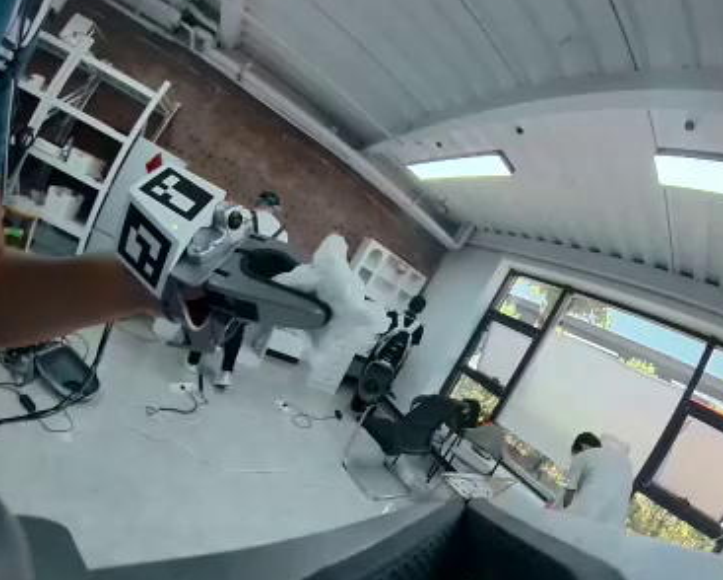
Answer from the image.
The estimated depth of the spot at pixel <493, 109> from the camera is 191.7 cm.
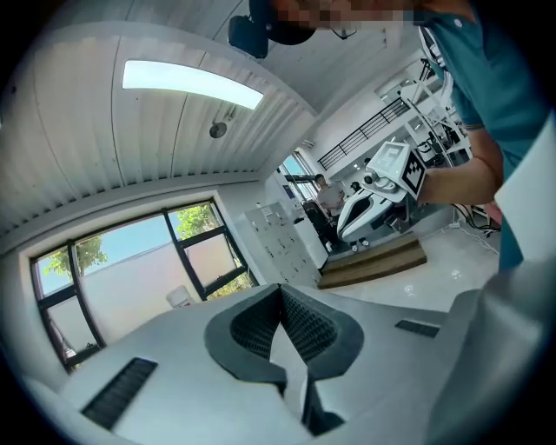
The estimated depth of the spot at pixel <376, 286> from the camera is 167.3 cm.
